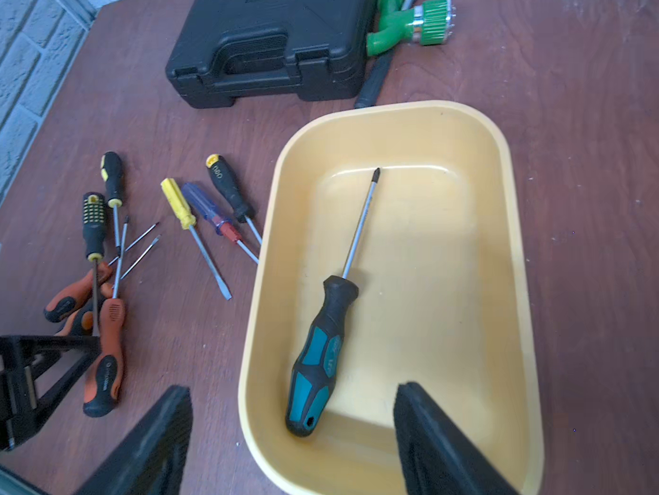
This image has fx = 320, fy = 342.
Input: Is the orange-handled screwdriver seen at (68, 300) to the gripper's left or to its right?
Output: Left
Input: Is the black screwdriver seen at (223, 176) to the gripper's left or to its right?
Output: Left
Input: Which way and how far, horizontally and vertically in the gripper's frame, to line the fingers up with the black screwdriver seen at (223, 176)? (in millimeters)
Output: 82 millimeters left, 25 millimeters down
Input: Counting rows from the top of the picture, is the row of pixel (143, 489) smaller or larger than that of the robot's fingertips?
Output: Larger
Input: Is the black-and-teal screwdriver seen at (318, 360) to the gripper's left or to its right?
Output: Right
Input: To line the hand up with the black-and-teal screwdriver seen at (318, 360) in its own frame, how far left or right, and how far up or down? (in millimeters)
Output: 14 millimeters right, 99 millimeters down
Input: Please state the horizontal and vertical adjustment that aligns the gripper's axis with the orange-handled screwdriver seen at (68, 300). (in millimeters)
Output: 261 millimeters left, 148 millimeters down
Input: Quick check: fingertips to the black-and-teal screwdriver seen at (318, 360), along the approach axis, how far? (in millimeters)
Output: ~103 millimeters
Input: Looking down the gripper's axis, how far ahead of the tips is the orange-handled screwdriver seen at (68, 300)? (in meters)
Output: ~0.222 meters
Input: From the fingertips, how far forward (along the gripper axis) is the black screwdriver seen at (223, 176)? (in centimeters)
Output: ~26.7 centimeters
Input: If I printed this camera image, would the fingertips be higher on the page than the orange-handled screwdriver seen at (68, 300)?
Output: No
